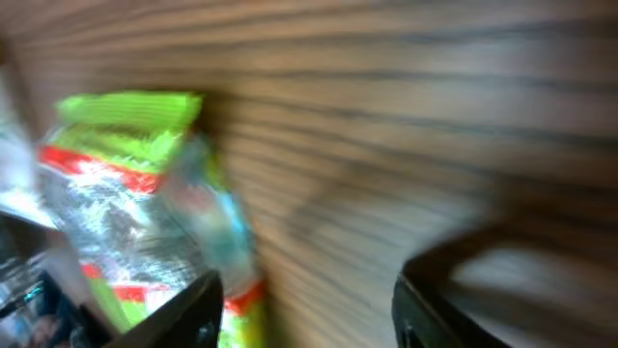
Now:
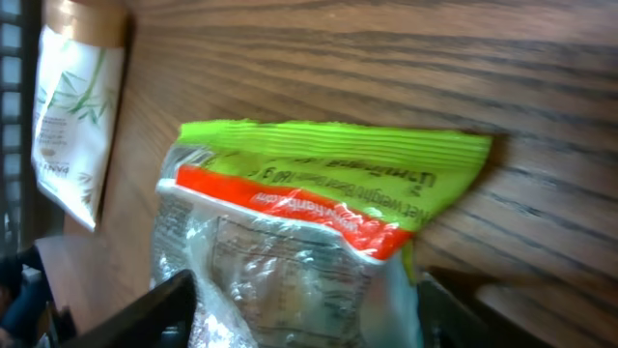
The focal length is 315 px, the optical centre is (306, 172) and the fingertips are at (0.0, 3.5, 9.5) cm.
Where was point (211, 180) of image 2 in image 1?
[56, 153]
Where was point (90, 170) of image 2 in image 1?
[27, 181]
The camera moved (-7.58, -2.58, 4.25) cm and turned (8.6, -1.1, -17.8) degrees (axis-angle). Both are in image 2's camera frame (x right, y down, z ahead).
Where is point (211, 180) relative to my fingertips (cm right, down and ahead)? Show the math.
Match in image 1: (56, 153)
Lens distortion: small
Corrected for the turn = (56, 153) rotated by (-8.6, 1.1, 17.8) degrees = (79, 127)
Shift in x = 79 - 211 = -132 px
Pixels from centre = 79 - 306 = -227 px
Depth = (focal length * move right - pixels from centre * move ahead) / shift = (315 * (-7.58) - (-227) * 4.25) / (-132) = (-2387.7 - (-964.75)) / (-132) = -1422.95 / (-132) = 10.8 cm
Right of the camera = (x - centre x) * depth / focal length = (211 - 306) * 10.8 / 315 = -3.3 cm
Down from the camera = (y - centre y) * depth / focal length = (180 - 172) * 10.8 / 315 = 0.3 cm
Offset = (right, down, depth) - fingertips = (-3.3, 0.3, 10.8) - (0.0, 3.5, 9.5) = (-3.3, -3.2, 1.3) cm
Would closing now pinch that exact spot? no
